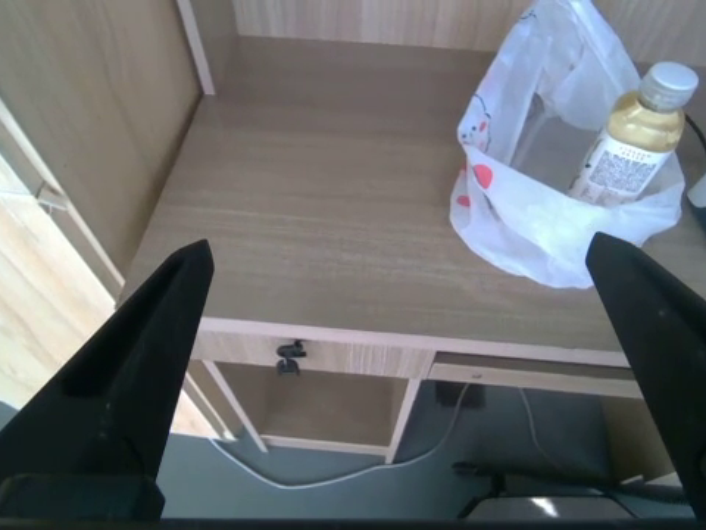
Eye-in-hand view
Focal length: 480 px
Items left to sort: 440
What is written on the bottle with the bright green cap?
The bottle's cap is whitish or pale grey, not bright green, and the print on its label is too blurry to read.
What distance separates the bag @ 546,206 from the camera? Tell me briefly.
The z-distance from the camera to the bag @ 546,206 is 0.43 meters.
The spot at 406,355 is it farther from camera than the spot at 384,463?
no
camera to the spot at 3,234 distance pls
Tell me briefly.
The depth of the spot at 3,234 is 0.45 meters.
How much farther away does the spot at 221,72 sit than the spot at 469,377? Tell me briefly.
Relative to the spot at 469,377, the spot at 221,72 is further back by 0.09 meters.
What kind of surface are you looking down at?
I'm looking down at a wood-grain desk top with a drawer and an open compartment below it.
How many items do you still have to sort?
440 items
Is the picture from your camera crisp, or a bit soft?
It's a bit soft, with fine details such as small print blurred.
